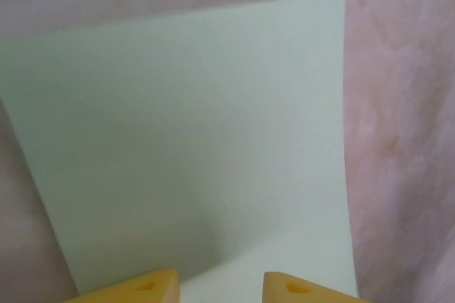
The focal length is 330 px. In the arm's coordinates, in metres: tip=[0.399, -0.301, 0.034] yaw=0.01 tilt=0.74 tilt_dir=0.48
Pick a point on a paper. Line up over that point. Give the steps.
Paper: at (122, 148)
Going straight down, the gripper lands at: (193, 267)
Offset right in the picture ≈ -0.021 m
Offset up in the picture ≈ 0.039 m
Picture right, in the arm's axes = (cos(yaw), sin(yaw)) = (cos(0.01), sin(0.01)) = (1.000, 0.010)
Picture up, in the arm's axes = (-sin(yaw), cos(yaw)) = (-0.010, 1.000)
Move = offset right × picture right + offset up × picture up = -0.021 × (1.000, 0.010) + 0.039 × (-0.010, 1.000) = (-0.021, 0.039) m
Target = tip + move = (0.399, -0.301) + (-0.021, 0.039) = (0.378, -0.262) m
Distance to move = √((-0.021)² + 0.039²) = 0.044 m
Lined up before the move (within 0.02 m)? 0.044 ≥ 0.02, so no
